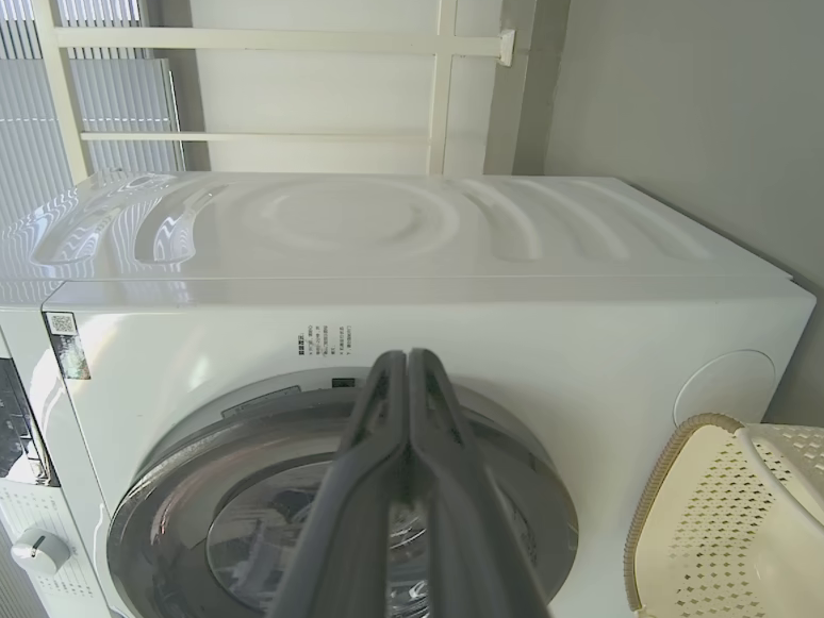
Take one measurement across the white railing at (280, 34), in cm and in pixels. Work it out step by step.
True size ≈ 74.8 cm
Opposite edges: (39, 40), (454, 30)
Size in the image = √((454 − 39)² + (40 − 30)²) = 415 px
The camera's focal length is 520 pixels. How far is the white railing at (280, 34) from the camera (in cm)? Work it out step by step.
Distance from the camera = focal length × true size / size in the image = 520 × 74.8 / 415 = 93.7 cm
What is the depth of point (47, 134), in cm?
103.5
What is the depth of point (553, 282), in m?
0.45
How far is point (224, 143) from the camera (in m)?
1.08
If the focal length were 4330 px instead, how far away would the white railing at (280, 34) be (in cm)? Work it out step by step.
Distance from the camera = focal length × true size / size in the image = 4330 × 74.8 / 415 = 780.4 cm
